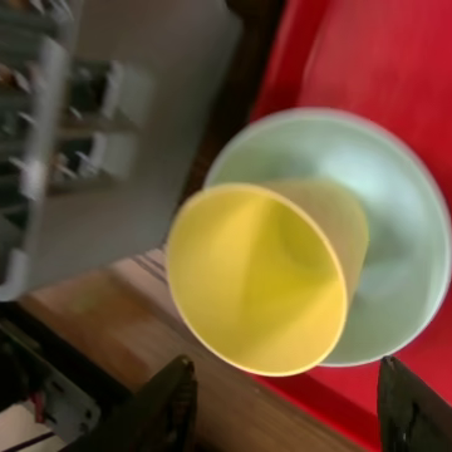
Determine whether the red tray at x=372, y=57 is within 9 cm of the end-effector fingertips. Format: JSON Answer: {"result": false}
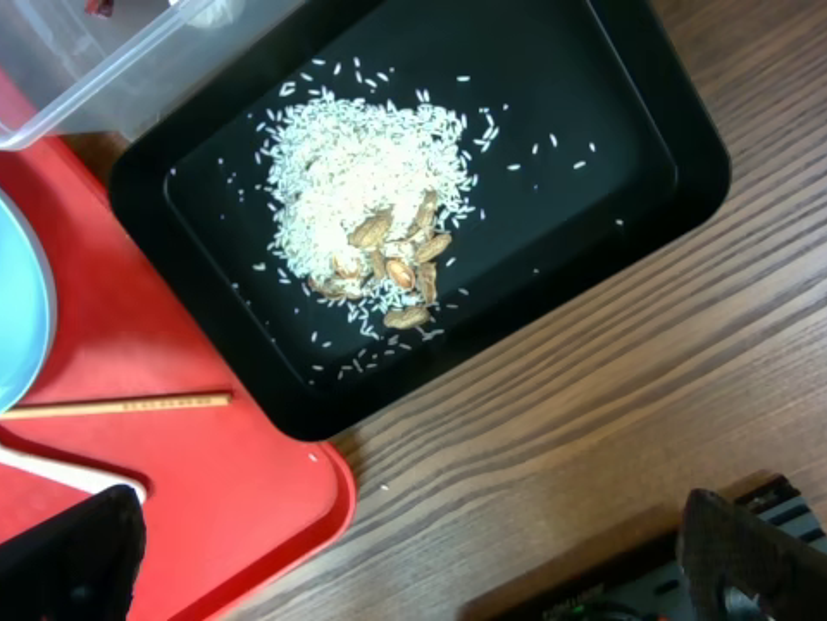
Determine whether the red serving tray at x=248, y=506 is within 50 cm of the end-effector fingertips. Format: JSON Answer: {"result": true}
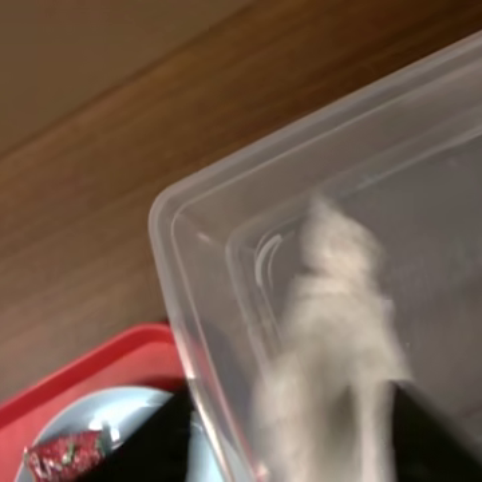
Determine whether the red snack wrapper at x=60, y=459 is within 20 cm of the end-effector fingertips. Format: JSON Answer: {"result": false}
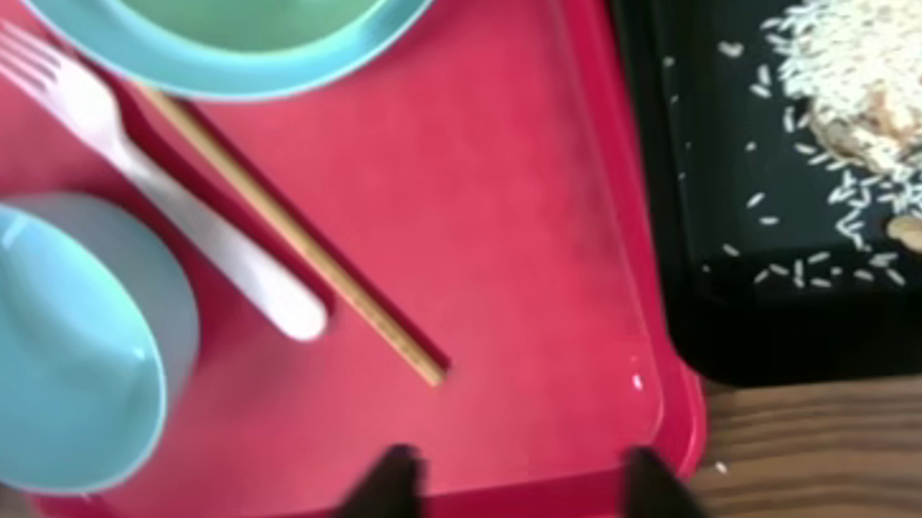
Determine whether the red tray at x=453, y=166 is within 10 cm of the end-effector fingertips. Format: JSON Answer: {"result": false}
